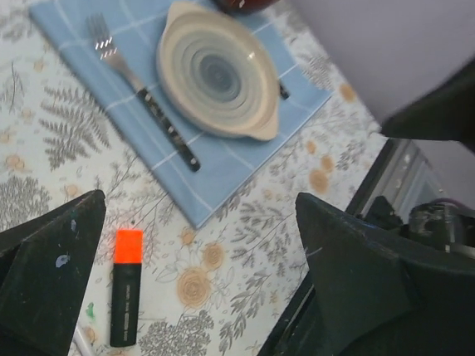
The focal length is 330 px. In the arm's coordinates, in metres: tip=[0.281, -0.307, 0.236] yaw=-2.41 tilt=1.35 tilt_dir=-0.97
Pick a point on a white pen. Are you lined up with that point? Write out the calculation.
White pen: pixel (80, 339)
Going straight down, the gripper lands at: (97, 257)
Offset right in the picture ≈ -0.005 m
Offset up in the picture ≈ -0.071 m
Picture right, in the arm's axes = (cos(yaw), sin(yaw)) = (cos(-2.41), sin(-2.41)) = (-0.744, -0.668)
Picture up, in the arm's axes = (-sin(yaw), cos(yaw)) = (0.668, -0.744)
Move = offset right × picture right + offset up × picture up = -0.005 × (-0.744, -0.668) + (-0.071) × (0.668, -0.744) = (-0.044, 0.056) m
Target = tip + move = (0.281, -0.307) + (-0.044, 0.056) = (0.237, -0.251) m
Length of the move = √((-0.044)² + 0.056²) = 0.071 m
Lined up (within 0.02 m)? 0.071 ≥ 0.02, so no
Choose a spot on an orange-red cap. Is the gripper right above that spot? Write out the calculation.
Orange-red cap: pixel (129, 241)
Going straight down, the gripper lands at: (97, 257)
Offset right in the picture ≈ 0.025 m
Offset up in the picture ≈ 0.015 m
Picture right, in the arm's axes = (cos(yaw), sin(yaw)) = (cos(-2.41), sin(-2.41)) = (-0.744, -0.668)
Picture up, in the arm's axes = (-sin(yaw), cos(yaw)) = (0.668, -0.744)
Move = offset right × picture right + offset up × picture up = 0.025 × (-0.744, -0.668) + 0.015 × (0.668, -0.744) = (-0.009, -0.028) m
Target = tip + move = (0.281, -0.307) + (-0.009, -0.028) = (0.272, -0.335) m
Length of the move = √((-0.009)² + (-0.028)²) = 0.029 m
Lined up (within 0.02 m)? 0.029 ≥ 0.02, so no
